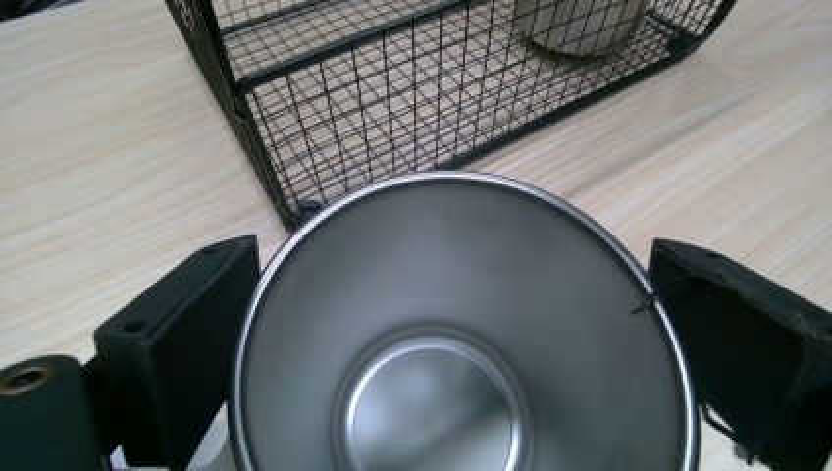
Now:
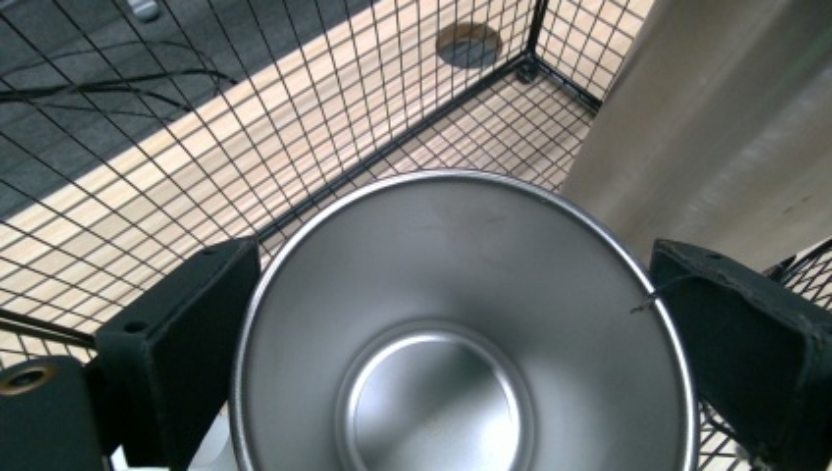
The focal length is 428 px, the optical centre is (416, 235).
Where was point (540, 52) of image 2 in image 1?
out of view
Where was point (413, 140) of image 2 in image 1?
out of view
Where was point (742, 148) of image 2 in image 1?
out of view
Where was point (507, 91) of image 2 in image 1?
out of view
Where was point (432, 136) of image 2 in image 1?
out of view
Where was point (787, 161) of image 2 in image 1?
out of view
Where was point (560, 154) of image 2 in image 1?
out of view
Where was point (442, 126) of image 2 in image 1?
out of view
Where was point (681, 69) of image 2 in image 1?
out of view
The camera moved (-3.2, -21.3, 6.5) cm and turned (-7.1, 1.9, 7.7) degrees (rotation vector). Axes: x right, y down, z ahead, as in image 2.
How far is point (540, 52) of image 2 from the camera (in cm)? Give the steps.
In image 1: out of view, so can't triangulate
Depth ≈ 31.0 cm
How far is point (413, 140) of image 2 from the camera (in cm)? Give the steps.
In image 1: out of view, so can't triangulate
Depth ≈ 27.8 cm
